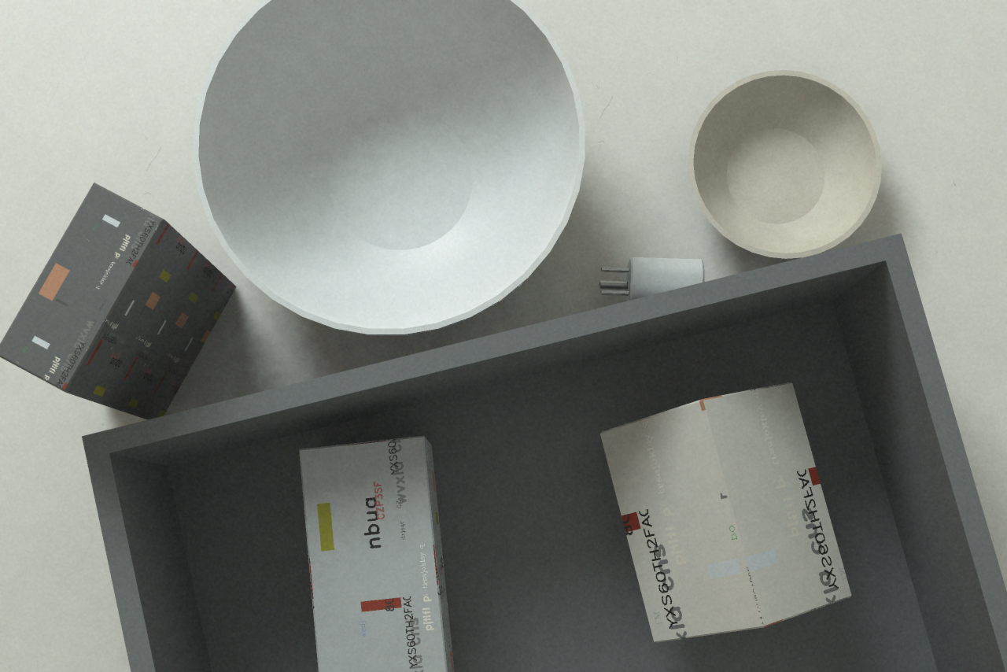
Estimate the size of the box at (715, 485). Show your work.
True size ≈ 11.1 cm
Edges: (692, 402), (755, 628)
Apparent size = √((755 − 692)² + (628 − 402)²) = 235 px
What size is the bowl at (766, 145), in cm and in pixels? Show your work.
True size ≈ 10.5 cm
Edges: (716, 95), (853, 232)
Apparent size = √((853 − 716)² + (232 − 95)²) = 194 px
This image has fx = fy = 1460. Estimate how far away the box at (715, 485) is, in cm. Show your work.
Depth = focal length × true size ÷ apparent size = 1460 × 11.1 ÷ 235 = 69.0 cm
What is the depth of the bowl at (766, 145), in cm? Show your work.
Depth = focal length × true size ÷ apparent size = 1460 × 10.5 ÷ 194 = 79.0 cm
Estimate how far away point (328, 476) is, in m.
0.723
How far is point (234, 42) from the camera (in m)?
0.750
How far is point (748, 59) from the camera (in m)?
0.832
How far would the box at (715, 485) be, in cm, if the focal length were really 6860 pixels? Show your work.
Depth = focal length × true size ÷ apparent size = 6860 × 11.1 ÷ 235 = 324.0 cm
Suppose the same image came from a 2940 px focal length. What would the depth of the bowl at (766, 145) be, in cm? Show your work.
Depth = focal length × true size ÷ apparent size = 2940 × 10.5 ÷ 194 = 159.1 cm
